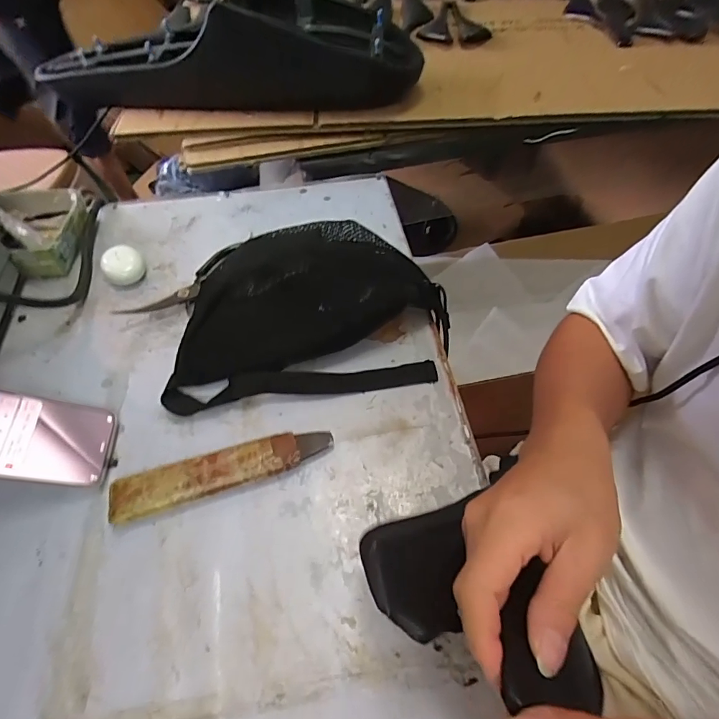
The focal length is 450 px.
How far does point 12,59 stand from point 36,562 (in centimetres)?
165.8

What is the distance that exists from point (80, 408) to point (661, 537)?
0.531m

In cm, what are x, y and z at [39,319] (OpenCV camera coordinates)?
(-36.4, -4.5, 51.0)

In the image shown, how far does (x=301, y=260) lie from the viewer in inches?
17.36

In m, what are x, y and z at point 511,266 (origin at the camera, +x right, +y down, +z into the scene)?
(0.335, -0.204, 0.985)

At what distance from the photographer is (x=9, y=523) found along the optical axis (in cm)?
36.9

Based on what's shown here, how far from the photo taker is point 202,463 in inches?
15.31

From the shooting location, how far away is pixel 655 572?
0.382 m

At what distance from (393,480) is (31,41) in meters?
1.667

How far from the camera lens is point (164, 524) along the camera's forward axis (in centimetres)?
37.5

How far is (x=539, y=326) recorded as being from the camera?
88.5 centimetres

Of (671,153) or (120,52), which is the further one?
(671,153)

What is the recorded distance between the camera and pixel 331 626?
0.330 metres

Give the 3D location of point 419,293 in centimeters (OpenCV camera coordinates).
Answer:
(6.3, -6.9, 47.2)

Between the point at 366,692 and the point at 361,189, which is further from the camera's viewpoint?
the point at 361,189

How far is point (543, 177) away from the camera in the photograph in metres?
0.980

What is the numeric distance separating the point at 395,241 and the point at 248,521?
37.1 centimetres

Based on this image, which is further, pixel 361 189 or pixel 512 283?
pixel 512 283

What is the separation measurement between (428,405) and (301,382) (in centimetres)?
12.5

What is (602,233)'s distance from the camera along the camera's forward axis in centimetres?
96.4

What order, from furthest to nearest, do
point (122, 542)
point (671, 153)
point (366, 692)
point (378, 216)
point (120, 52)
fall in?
point (671, 153) → point (120, 52) → point (378, 216) → point (122, 542) → point (366, 692)

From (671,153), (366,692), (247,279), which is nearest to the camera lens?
(366,692)

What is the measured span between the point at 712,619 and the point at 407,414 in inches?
11.10
